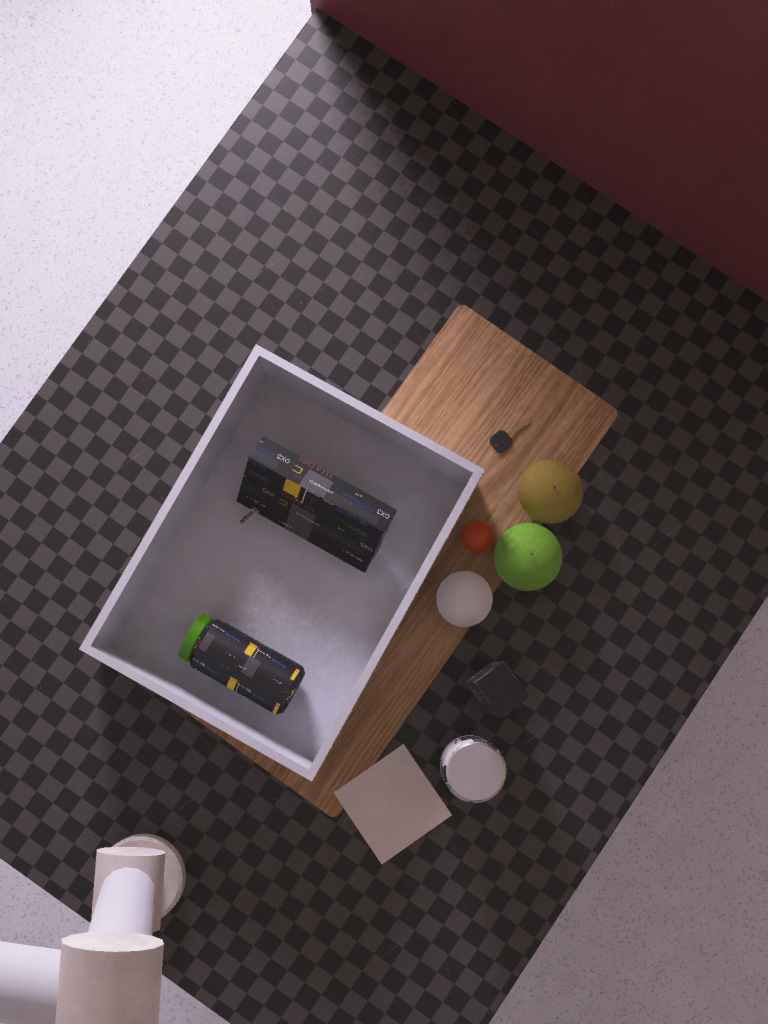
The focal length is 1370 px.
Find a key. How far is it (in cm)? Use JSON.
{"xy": [506, 437], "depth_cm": 168.3}
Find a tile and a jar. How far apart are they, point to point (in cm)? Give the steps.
Tile: pixel (392, 804), depth: about 163.1 cm
Jar: pixel (473, 769), depth: about 151.9 cm
Offset across the image: about 10.9 cm
Depth offset = 163.1 - 151.9 = 11.2 cm
Total distance = sqrt(offset across the image^2 + depth offset^2) = sqrt(10.9^2 + 11.2^2) = 15.6 cm
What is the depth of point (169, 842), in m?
1.626
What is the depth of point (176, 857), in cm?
159.8
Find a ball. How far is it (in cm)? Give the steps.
Position in the image: (464, 598)
Opposite edges: (436, 599), (491, 599)
Span in the image = 491 - 436 = 55 px
Real span: about 6.4 cm
Depth = focal length * real span / span in the image = 1370 * 6.4 / 55 = 159.4 cm
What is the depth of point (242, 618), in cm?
165.8
